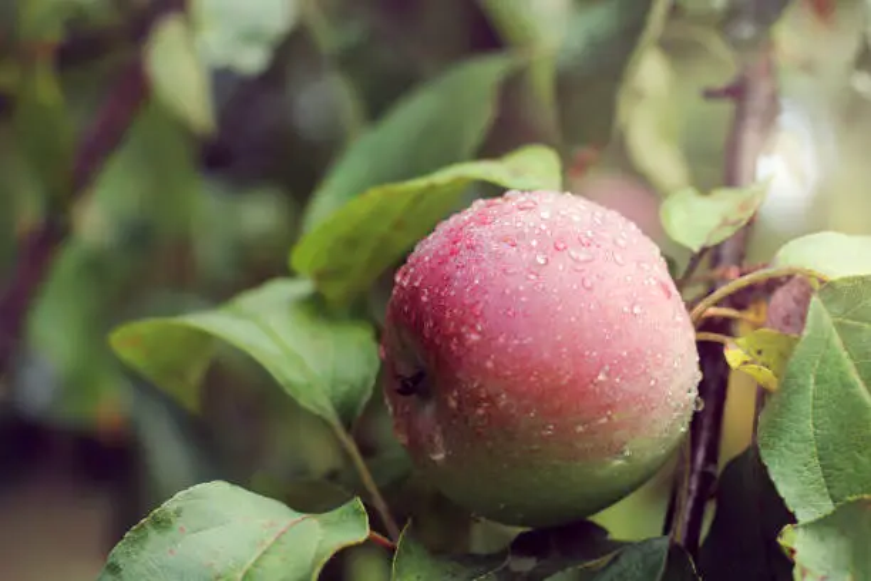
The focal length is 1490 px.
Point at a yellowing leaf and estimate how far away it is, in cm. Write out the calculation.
Location: (180, 73)
Endpoints: (161, 20), (201, 133)
Size in pixels = sqrt((201 - 161)**2 + (133 - 20)**2) = 120 px
Physical size ~ 4.1 cm
Depth = focal length * physical size / size in pixels = 1490 * 4.1 / 120 = 50.9 cm
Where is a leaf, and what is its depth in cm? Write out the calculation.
Location: (271, 342)
Endpoints: (111, 336), (376, 359)
Size in pixels = sqrt((376 - 111)**2 + (359 - 336)**2) = 266 px
Physical size ~ 6.5 cm
Depth = focal length * physical size / size in pixels = 1490 * 6.5 / 266 = 36.4 cm
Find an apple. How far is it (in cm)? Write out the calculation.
Location: (538, 359)
Endpoints: (515, 191), (555, 524)
Size in pixels = sqrt((555 - 515)**2 + (524 - 191)**2) = 335 px
Physical size ~ 7.0 cm
Depth = focal length * physical size / size in pixels = 1490 * 7.0 / 335 = 31.1 cm
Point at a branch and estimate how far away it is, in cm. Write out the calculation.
Location: (723, 258)
Endpoints: (689, 548), (766, 49)
Size in pixels = sqrt((766 - 689)**2 + (548 - 49)**2) = 505 px
Physical size ~ 12.9 cm
Depth = focal length * physical size / size in pixels = 1490 * 12.9 / 505 = 38.1 cm
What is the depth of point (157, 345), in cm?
38.3
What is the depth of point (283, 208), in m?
0.588
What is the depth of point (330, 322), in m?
0.371
